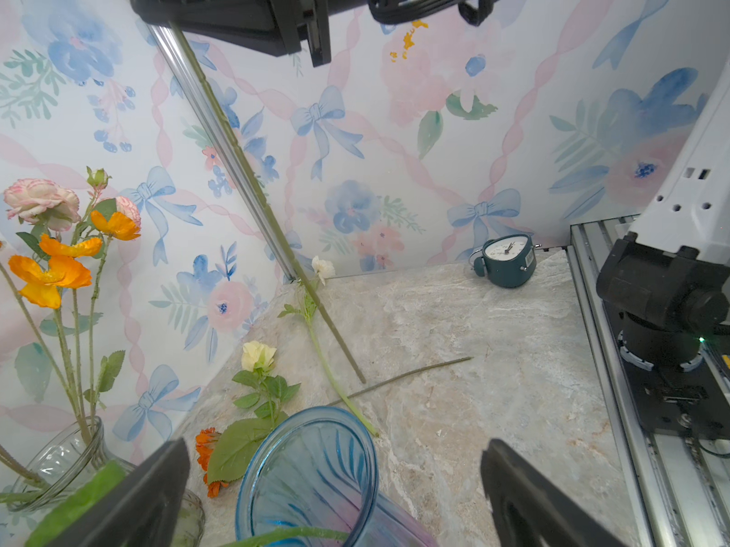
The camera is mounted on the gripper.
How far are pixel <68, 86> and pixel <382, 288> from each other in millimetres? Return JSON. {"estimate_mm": 695}
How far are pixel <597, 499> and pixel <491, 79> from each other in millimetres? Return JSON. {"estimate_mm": 561}
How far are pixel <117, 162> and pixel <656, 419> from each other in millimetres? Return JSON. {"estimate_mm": 889}
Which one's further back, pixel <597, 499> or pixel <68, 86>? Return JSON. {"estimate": "pixel <68, 86>"}
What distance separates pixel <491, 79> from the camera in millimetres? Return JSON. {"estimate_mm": 548}
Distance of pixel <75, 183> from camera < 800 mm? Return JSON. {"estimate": true}
